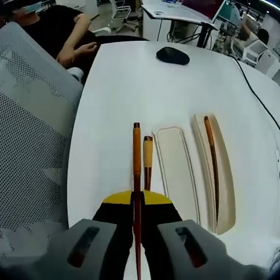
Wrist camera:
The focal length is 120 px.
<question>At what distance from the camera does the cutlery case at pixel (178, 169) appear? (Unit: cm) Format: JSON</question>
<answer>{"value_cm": 20.0}</answer>
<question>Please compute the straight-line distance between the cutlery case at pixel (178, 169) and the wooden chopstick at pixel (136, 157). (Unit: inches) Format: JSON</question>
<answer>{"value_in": 3.9}</answer>
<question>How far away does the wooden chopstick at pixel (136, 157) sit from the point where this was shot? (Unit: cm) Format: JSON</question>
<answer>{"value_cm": 13.6}</answer>
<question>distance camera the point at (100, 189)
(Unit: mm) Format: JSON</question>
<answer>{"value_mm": 189}</answer>
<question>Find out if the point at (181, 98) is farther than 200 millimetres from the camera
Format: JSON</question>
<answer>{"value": true}</answer>
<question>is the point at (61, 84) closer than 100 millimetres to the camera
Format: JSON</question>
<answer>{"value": false}</answer>
